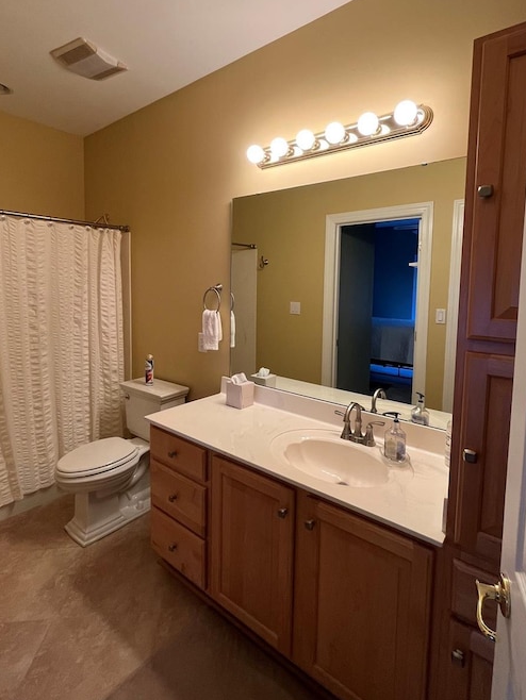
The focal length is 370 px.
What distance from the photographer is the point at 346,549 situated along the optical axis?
1.18m

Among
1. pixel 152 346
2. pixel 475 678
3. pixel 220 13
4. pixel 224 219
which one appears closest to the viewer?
pixel 475 678

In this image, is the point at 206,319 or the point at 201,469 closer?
the point at 201,469

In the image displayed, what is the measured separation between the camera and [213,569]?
1600mm

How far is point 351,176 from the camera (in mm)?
1563

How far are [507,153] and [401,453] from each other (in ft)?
3.38

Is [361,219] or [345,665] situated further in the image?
[361,219]

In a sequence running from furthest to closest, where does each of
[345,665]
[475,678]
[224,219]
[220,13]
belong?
[224,219] > [220,13] > [345,665] > [475,678]

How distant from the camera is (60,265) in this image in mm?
2383

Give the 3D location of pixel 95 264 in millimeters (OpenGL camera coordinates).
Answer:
(-1192, 628, -2548)

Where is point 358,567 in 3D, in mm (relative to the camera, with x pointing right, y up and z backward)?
(283, -634, -1160)

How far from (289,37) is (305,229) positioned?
3.10ft

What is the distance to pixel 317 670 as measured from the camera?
132cm

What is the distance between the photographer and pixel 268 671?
1514 mm

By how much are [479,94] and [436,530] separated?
110cm

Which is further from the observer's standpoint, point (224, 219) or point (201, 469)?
point (224, 219)

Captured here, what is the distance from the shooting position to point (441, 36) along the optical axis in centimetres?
126

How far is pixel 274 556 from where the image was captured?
1.37 m

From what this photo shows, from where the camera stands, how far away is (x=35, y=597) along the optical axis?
1.83 metres

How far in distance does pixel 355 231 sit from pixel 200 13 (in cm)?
122

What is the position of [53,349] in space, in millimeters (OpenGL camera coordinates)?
(-1383, 24, -2432)

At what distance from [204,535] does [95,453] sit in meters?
0.93

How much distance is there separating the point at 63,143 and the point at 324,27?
227 centimetres
